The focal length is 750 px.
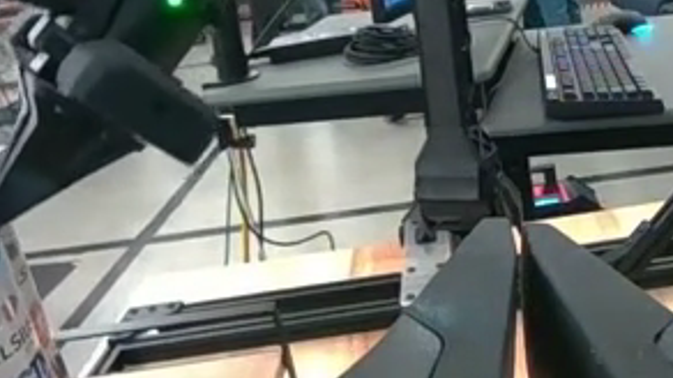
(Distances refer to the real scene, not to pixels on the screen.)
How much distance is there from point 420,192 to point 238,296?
252mm

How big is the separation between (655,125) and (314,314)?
1.689ft

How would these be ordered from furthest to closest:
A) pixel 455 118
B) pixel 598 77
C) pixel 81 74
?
1. pixel 598 77
2. pixel 455 118
3. pixel 81 74

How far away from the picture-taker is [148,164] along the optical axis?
3985mm

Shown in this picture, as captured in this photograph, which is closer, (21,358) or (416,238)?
(21,358)

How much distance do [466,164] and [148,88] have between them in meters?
0.402

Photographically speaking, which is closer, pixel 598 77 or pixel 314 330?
pixel 314 330

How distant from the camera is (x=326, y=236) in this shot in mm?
2877

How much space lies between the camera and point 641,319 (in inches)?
2.80

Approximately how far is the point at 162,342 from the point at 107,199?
9.869 feet

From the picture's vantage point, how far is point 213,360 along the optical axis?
0.754 meters

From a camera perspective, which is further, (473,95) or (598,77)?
(598,77)

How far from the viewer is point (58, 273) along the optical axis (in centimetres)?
304.0

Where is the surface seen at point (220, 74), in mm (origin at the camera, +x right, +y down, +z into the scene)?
(-180, -183, 1215)

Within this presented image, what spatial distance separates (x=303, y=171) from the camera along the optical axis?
354.3 centimetres

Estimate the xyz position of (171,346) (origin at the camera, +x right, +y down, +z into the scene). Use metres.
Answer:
(-0.156, 0.151, 0.774)

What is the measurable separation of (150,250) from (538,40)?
2107 mm

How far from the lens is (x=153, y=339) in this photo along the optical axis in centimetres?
78.3

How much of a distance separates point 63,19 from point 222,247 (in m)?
2.626

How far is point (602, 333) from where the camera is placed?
69 mm

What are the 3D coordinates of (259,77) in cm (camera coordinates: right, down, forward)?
(-12.0, -18.1, 121.9)

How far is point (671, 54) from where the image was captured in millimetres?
1145

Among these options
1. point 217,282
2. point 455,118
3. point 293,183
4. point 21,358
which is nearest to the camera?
point 21,358
